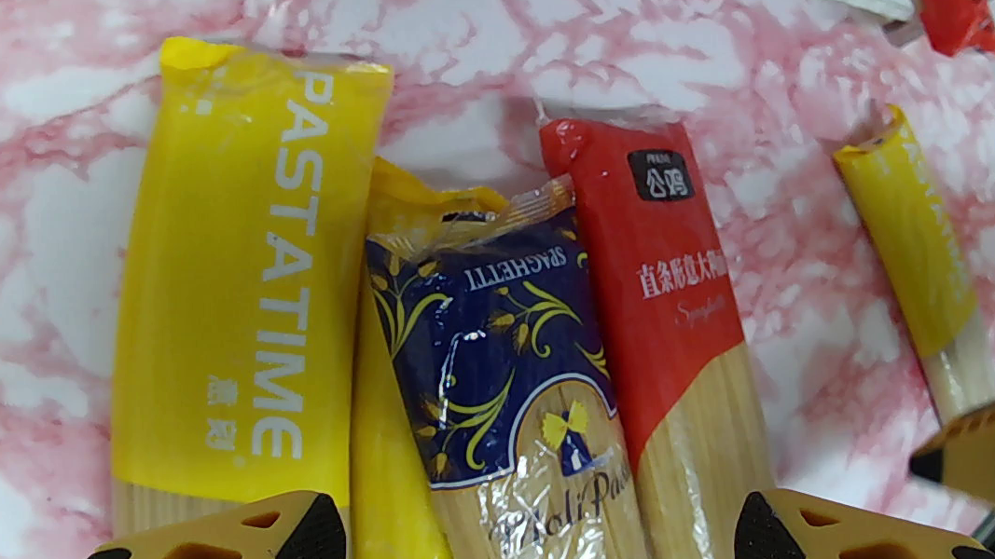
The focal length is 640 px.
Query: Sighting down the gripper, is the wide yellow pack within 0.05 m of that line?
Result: nope
